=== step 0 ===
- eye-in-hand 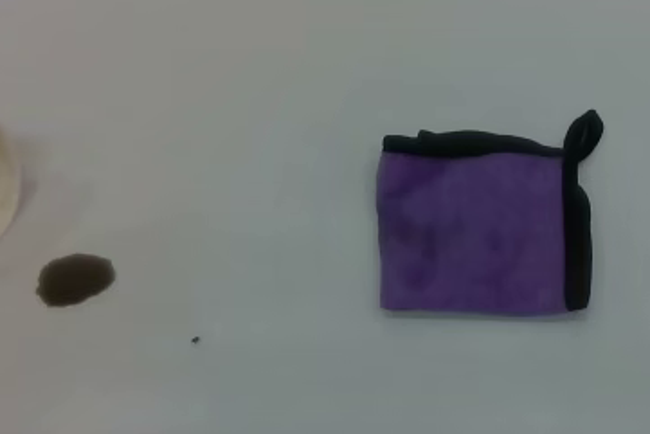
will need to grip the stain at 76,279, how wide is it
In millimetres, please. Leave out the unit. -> 42
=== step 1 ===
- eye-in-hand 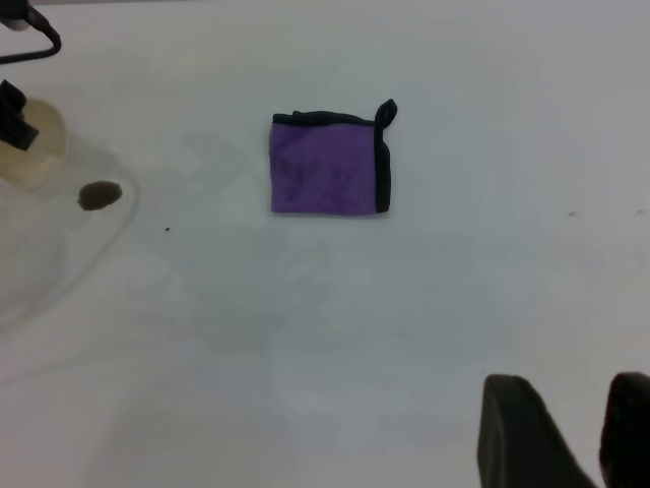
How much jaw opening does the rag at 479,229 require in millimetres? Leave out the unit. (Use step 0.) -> 118
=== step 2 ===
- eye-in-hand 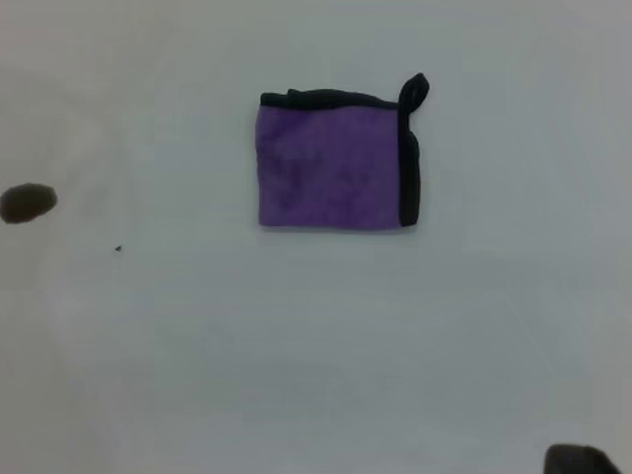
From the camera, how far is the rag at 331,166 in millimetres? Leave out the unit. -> 602
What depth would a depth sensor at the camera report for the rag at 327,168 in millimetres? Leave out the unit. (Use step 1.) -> 601
